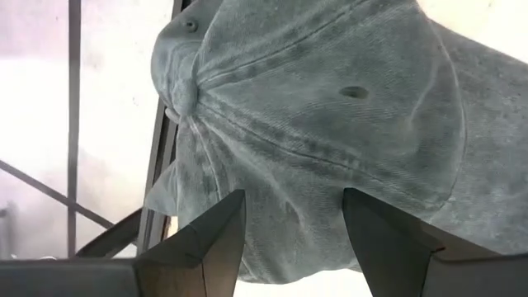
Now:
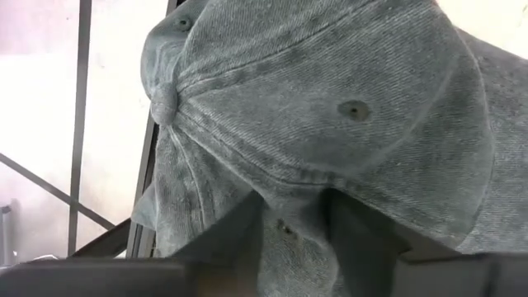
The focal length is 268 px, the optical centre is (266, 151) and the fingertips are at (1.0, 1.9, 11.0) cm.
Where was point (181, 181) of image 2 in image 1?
[200, 167]
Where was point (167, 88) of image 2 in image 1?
[188, 82]
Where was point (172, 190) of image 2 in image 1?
[192, 175]
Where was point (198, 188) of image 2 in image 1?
[214, 172]
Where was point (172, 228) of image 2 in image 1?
[192, 208]
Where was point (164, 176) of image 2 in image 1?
[185, 163]
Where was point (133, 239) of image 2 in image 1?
[144, 228]
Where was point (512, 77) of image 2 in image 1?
[481, 66]
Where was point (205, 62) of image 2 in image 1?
[221, 59]
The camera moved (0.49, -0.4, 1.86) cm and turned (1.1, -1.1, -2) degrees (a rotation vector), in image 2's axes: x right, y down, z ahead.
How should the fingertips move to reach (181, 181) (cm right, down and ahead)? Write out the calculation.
Same point in image 1: (200, 167)
Lens distortion: small
With the camera's turn undone = (200, 167) rotated by (-1.1, 1.1, 2) degrees = (205, 170)
Parallax in x = 205 − 181 = 24 px
Pixels from centre = 205 − 266 = -61 px
Depth = (focal length × move right − pixels from centre × move ahead) ÷ parallax = (268 × 0.49 − (-61) × 1.86) ÷ 24 = (131.32 − (-113.46)) ÷ 24 = 244.78 ÷ 24 = 10.2 cm
Right of the camera = (x − centre x) × depth ÷ focal length = (181 − 266) × 10.2 ÷ 268 = -3.2 cm
Down from the camera = (y − centre y) × depth ÷ focal length = (181 − 151) × 10.2 ÷ 268 = 1.1 cm
From the fingertips = (right, down, depth) − fingertips = (-3.2, 1.1, 10.2) − (1.0, 1.9, 11.0) = (-4.2, -0.8, -0.8) cm
Would closing now pinch that exact spot? maybe
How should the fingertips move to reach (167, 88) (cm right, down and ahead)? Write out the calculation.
Same point in image 1: (188, 82)
Lens distortion: small
With the camera's turn undone = (188, 82) rotated by (-1.1, 1.1, 2) degrees = (196, 85)
Parallax in x = 196 − 167 = 29 px
Pixels from centre = 196 − 266 = -70 px
Depth = (focal length × move right − pixels from centre × move ahead) ÷ parallax = (268 × 0.49 − (-70) × 1.86) ÷ 29 = (131.32 − (-130.2)) ÷ 29 = 261.52 ÷ 29 = 9.0 cm
Right of the camera = (x − centre x) × depth ÷ focal length = (167 − 266) × 9.0 ÷ 268 = -3.3 cm
Down from the camera = (y − centre y) × depth ÷ focal length = (88 − 151) × 9.0 ÷ 268 = -2.1 cm
From the fingertips = (right, down, depth) − fingertips = (-3.3, -2.1, 9.0) − (1.0, 1.9, 11.0) = (-4.3, -4.0, -2.0) cm
Would closing now pinch that exact spot? no
